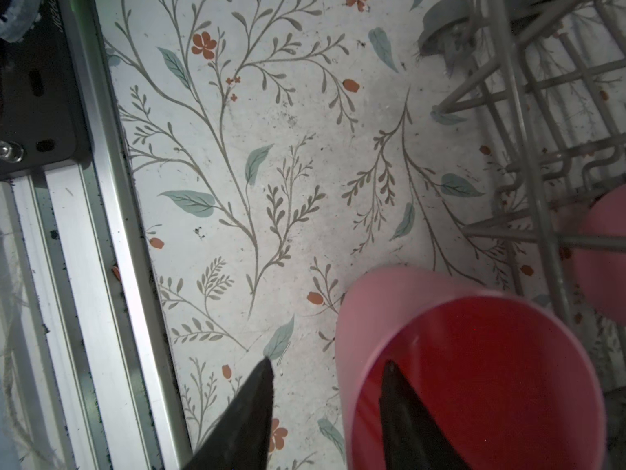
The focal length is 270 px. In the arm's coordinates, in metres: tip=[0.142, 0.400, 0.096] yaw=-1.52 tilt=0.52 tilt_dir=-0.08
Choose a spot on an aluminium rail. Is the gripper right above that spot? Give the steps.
Aluminium rail: pixel (91, 234)
Where the gripper would land: (315, 308)
Offset right in the image ≈ -0.139 m
Offset up in the image ≈ 0.045 m
Image right, in the arm's axes = (cos(yaw), sin(yaw)) = (cos(-1.52), sin(-1.52)) = (0.051, -0.999)
Image up, in the arm's axes = (-sin(yaw), cos(yaw)) = (0.999, 0.051)
Move = offset right * image right + offset up * image up = -0.139 * (0.051, -0.999) + 0.045 * (0.999, 0.051) = (0.038, 0.141) m
Goal = tip + move = (0.142, 0.400) + (0.038, 0.141) = (0.180, 0.541) m
Length of the move = sqrt(0.038^2 + 0.141^2) = 0.146 m
Lined up (within 0.02 m)? 0.146 >= 0.02, so no
